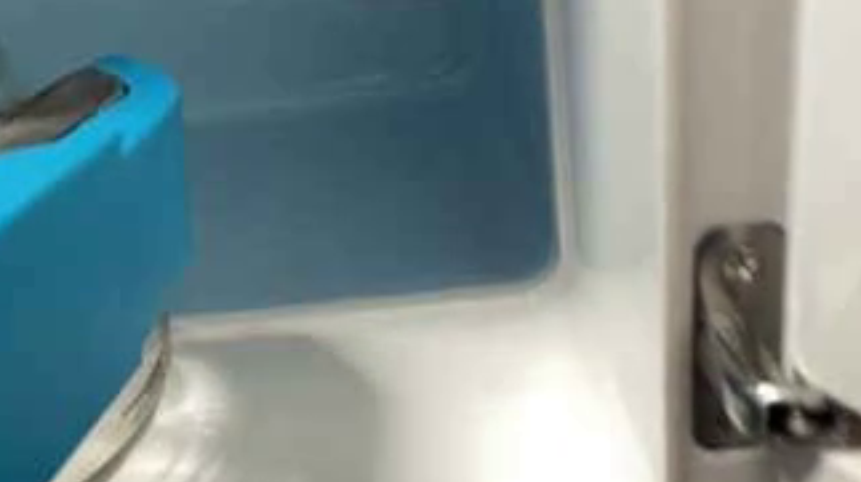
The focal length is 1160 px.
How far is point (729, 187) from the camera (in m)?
0.143
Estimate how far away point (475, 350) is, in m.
0.216
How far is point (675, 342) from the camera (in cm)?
15.4
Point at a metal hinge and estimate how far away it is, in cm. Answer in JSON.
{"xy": [750, 398], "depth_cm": 14.2}
